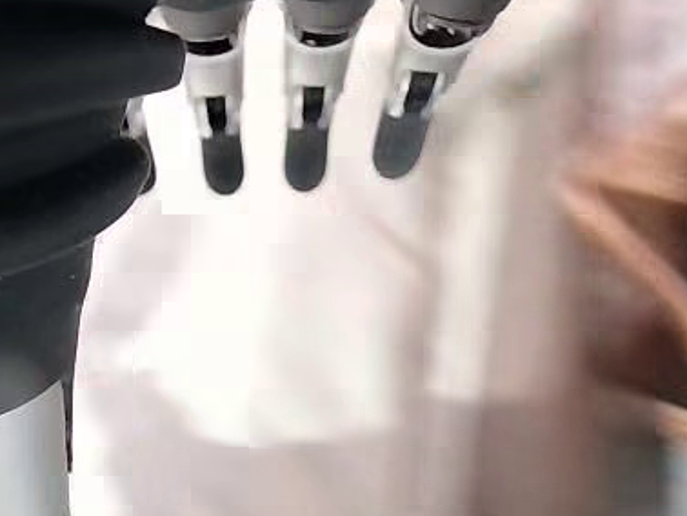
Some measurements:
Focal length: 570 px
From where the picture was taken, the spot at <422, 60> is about 172 mm away.
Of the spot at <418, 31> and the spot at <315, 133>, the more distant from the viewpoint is the spot at <315, 133>.
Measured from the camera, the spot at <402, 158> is 226 mm away.
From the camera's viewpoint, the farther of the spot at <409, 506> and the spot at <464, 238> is the spot at <464, 238>.
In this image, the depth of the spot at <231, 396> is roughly 432 mm.
